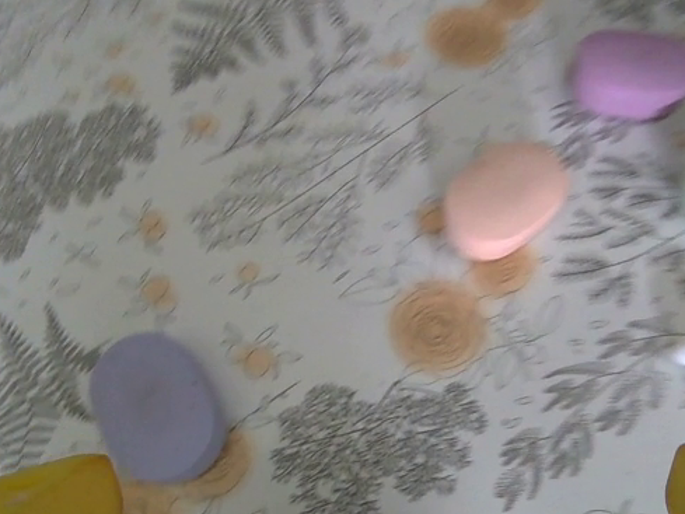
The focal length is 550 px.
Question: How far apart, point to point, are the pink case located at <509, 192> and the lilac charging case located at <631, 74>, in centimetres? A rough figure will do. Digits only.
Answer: 9

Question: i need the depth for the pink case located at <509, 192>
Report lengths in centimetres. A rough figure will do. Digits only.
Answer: 23

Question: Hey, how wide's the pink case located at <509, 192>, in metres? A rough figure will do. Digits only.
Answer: 0.04

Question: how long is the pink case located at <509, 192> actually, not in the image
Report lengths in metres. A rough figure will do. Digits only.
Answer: 0.06

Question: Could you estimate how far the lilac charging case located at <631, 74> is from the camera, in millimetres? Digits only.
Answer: 258

